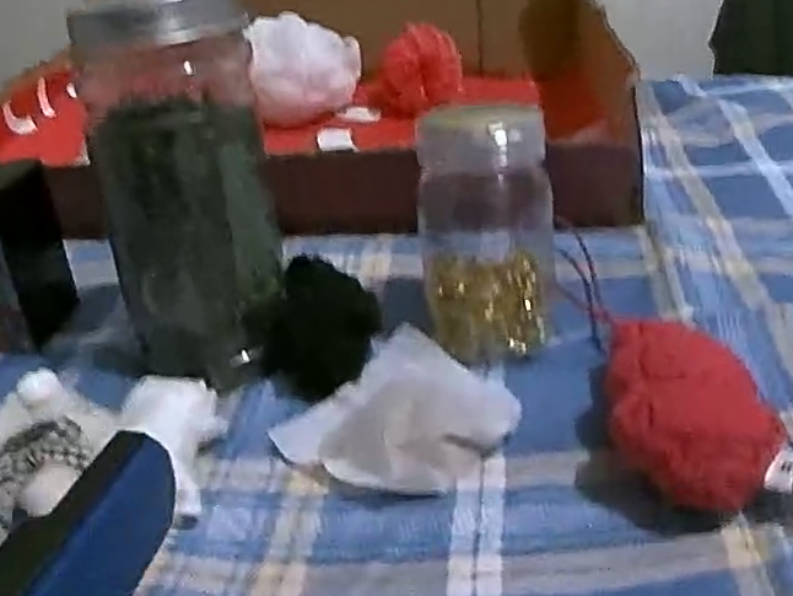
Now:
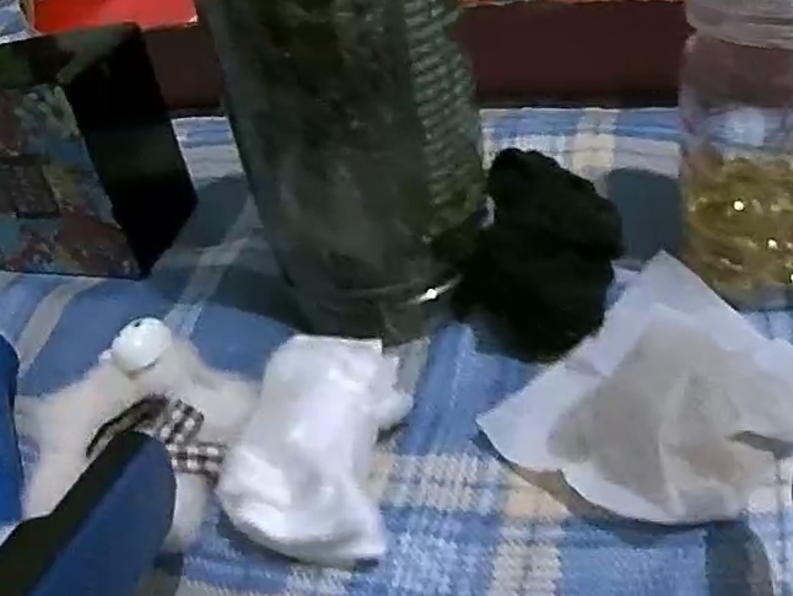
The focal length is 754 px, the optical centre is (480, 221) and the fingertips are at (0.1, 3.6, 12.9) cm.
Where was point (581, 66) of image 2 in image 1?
[369, 204]
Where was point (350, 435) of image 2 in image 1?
[179, 434]
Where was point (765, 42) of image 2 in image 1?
[476, 171]
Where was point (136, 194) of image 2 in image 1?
[34, 294]
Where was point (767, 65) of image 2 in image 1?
[480, 188]
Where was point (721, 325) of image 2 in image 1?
[442, 370]
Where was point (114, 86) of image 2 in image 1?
[15, 216]
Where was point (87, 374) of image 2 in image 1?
out of view
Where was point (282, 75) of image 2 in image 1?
[145, 199]
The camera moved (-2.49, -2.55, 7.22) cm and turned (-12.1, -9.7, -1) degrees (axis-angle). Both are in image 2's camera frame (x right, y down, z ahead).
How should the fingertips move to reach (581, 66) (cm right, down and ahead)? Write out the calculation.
Same point in image 1: (369, 204)
Lens distortion: small
Without the rotation = (369, 204) rotated by (12.1, 9.7, 1) degrees = (498, 41)
Parallax in x = 498 - 581 = -83 px
Pixels from centre = 498 - 480 = 18 px
Depth = (focal length * move right - pixels from centre * move ahead) / parallax = (754 * (-2.49) - 18 * 7.22) / (-83) = (-1877.46 - 129.96) / (-83) = -2007.42 / (-83) = 24.2 cm
Right of the camera = (x - centre x) * depth / focal length = (581 - 480) * 24.2 / 754 = 3.2 cm
Down from the camera = (y - centre y) * depth / focal length = (66 - 221) * 24.2 / 754 = -5.0 cm
From the fingertips = (right, down, depth) - fingertips = (3.2, -5.0, 24.2) - (0.1, 3.6, 12.9) = (3.1, -8.6, 11.3) cm
Between the fingers? no
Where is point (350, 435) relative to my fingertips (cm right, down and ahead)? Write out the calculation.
Same point in image 1: (179, 434)
Lens distortion: too large to triangulate
Estimated depth ~ 13.6 cm
Right of the camera ~ -2.4 cm
Down from the camera ~ 4.0 cm
From the fingertips = (right, down, depth) - fingertips = (-2.4, 4.0, 13.6) - (0.1, 3.6, 12.9) = (-2.5, 0.4, 0.7) cm
Between the fingers? maybe
